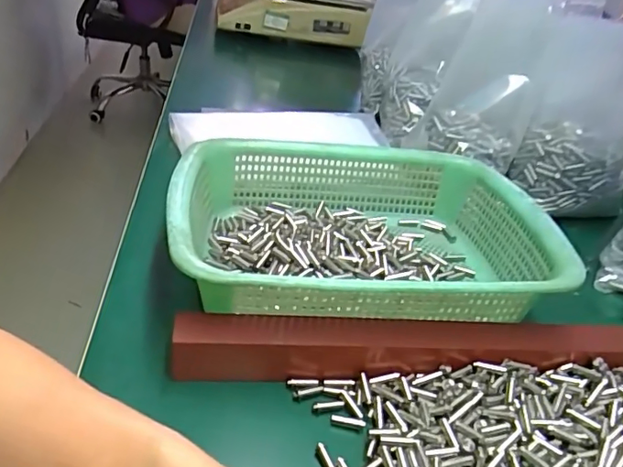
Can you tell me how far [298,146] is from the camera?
1.622 feet

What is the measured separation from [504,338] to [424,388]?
6.9cm

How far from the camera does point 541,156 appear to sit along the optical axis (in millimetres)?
585

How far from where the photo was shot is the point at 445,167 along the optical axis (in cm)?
52.0

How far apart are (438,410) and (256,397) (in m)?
0.119

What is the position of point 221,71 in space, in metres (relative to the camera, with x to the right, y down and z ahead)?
(-0.200, -0.358, 1.138)

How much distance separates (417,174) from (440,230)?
6.2 cm

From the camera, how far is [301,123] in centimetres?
69.7

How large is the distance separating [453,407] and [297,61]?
36.44 inches

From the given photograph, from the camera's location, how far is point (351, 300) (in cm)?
34.6

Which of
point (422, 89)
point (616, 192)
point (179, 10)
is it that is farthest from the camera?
point (179, 10)

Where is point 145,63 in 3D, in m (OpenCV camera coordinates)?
(-0.829, -0.847, 2.560)

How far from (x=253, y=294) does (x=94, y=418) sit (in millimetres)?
165

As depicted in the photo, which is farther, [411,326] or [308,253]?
[308,253]

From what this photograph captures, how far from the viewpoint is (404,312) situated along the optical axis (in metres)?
0.358

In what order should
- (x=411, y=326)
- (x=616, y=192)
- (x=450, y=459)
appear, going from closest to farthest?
(x=450, y=459) → (x=411, y=326) → (x=616, y=192)

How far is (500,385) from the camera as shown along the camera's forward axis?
350mm

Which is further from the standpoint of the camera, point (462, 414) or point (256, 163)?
point (256, 163)

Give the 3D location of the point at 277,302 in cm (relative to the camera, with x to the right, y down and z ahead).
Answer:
(-2.7, 5.4, 39.8)

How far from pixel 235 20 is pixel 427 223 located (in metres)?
0.741

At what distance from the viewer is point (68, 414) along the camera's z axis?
247 mm

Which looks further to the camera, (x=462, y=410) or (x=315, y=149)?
(x=315, y=149)

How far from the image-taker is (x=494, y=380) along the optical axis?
353mm
